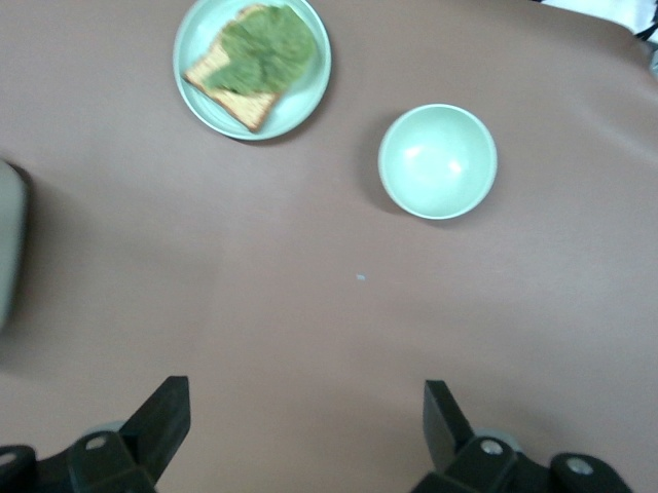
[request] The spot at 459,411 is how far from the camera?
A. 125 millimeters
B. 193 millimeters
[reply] A.
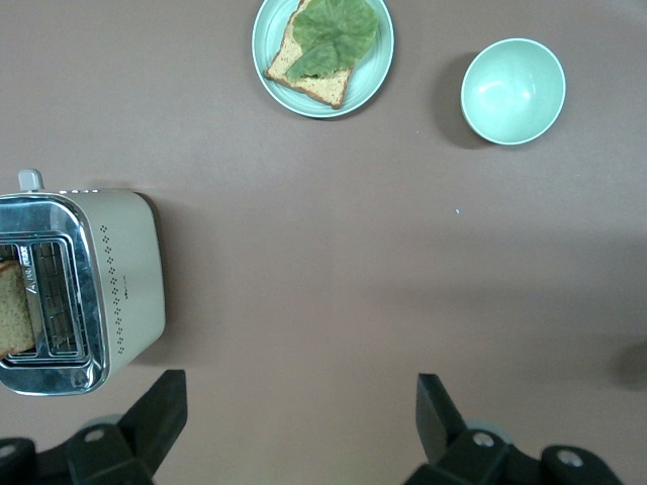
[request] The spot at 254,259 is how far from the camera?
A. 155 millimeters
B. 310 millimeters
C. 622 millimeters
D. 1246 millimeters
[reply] C.
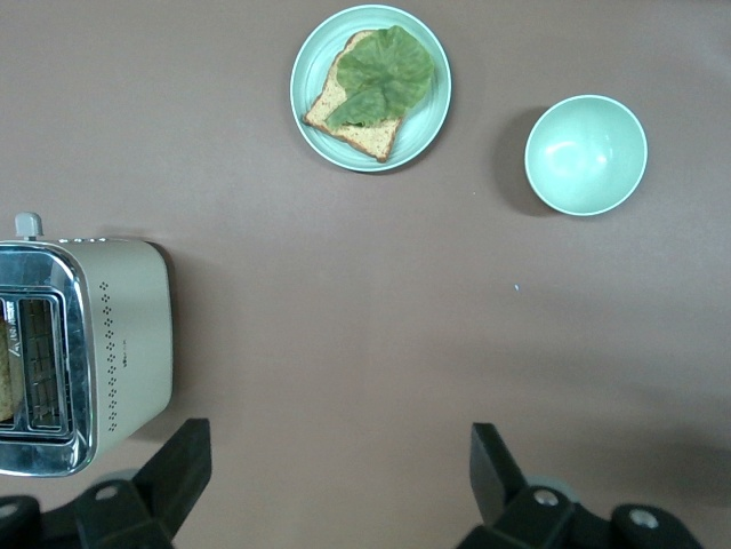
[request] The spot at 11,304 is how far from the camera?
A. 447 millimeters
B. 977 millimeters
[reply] A.
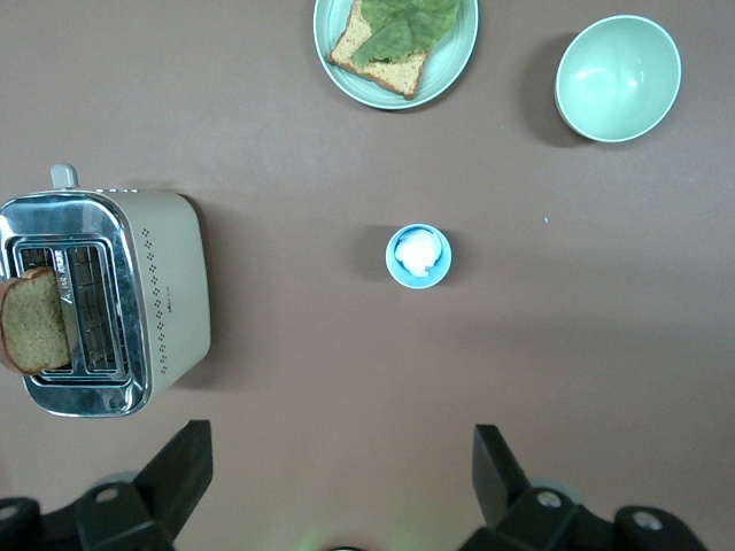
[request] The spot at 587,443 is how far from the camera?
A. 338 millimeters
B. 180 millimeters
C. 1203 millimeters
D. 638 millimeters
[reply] D.
